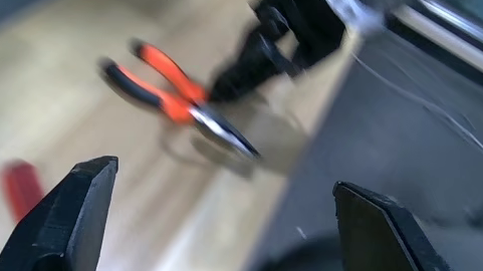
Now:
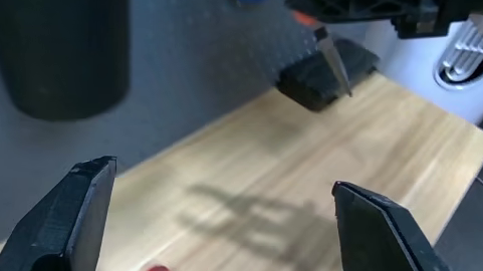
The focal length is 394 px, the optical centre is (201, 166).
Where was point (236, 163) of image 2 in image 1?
[105, 32]
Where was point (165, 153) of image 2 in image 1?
[9, 23]
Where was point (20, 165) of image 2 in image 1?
out of view
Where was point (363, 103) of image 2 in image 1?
out of view
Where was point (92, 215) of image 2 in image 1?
on the gripper
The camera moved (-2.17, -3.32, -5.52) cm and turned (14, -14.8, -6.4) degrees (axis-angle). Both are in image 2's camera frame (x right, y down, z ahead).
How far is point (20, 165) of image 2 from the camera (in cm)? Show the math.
In image 1: out of view, so can't triangulate
Depth by eye ~ 30.8 cm
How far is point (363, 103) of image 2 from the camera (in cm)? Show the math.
In image 1: out of view, so can't triangulate
Depth by eye ~ 56.9 cm
